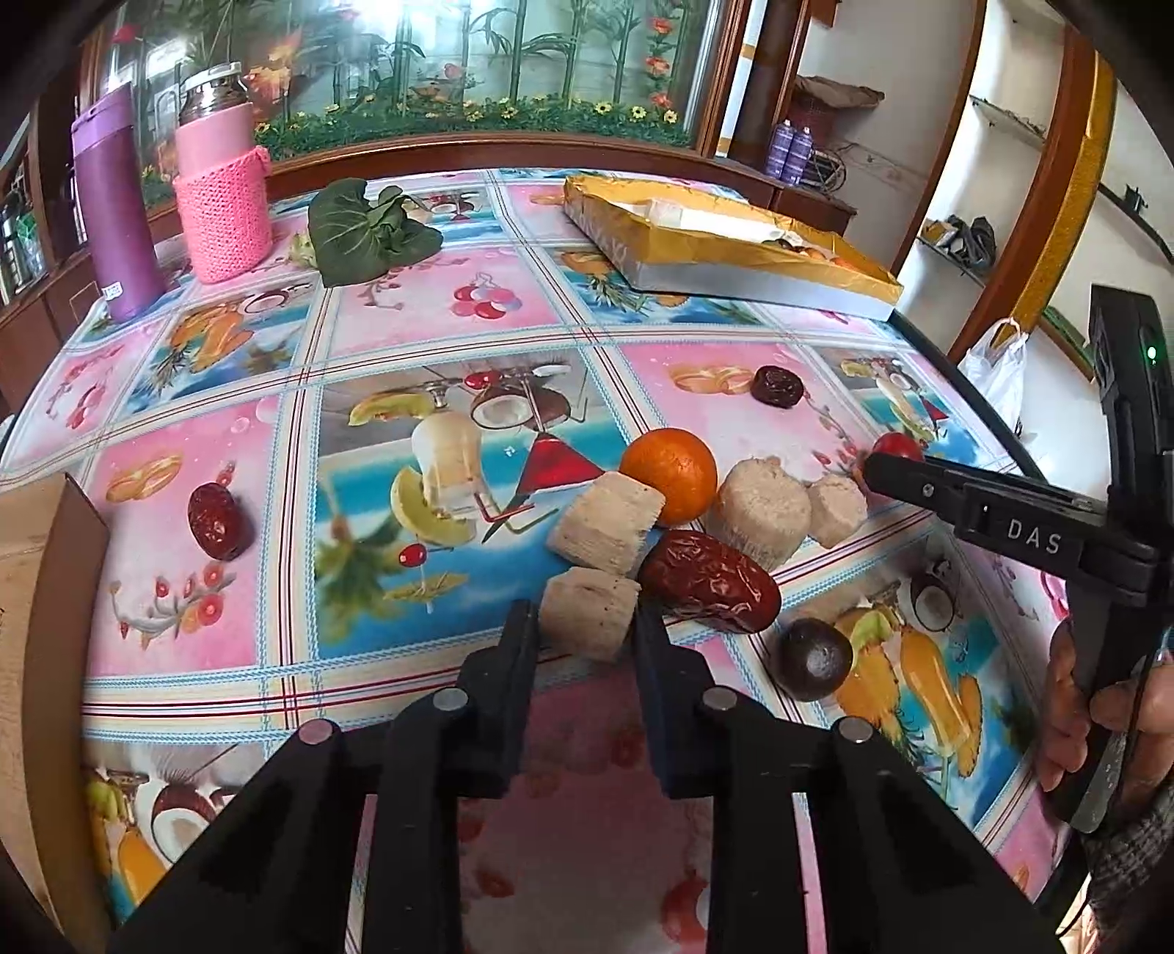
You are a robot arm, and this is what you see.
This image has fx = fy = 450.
Say which is more distant from the camera: the large red date located at (710, 582) or the green leaf located at (367, 232). The green leaf is farther.
I'm about to grab the pale cut chunk located at (589, 611). How wide is it? Roughly is fine. My estimate is 0.02 m.
Estimate, in the real 3D scene, the distance from the pale cut chunk located at (589, 611) to the green leaf located at (367, 232). Roughly is fine. Just about 0.28 m.
What's the depth of the dark round fruit located at (815, 659) in this frame? Roughly is fine. About 0.11 m from the camera.
Kindly provide the distance between the dark round fruit located at (815, 659) and the large red date located at (710, 582). Roughly is fine. I get 0.04 m.
